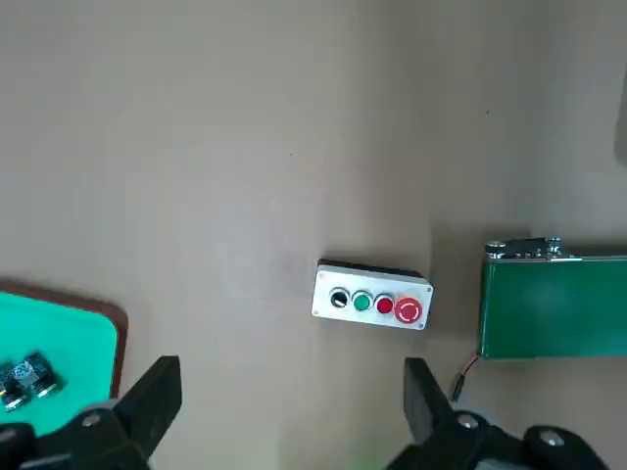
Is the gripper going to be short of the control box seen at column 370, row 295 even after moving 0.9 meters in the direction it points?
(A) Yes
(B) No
B
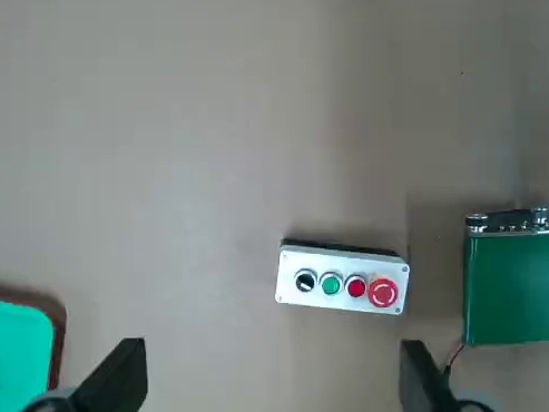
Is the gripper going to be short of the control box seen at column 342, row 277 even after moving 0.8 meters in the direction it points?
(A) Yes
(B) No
B
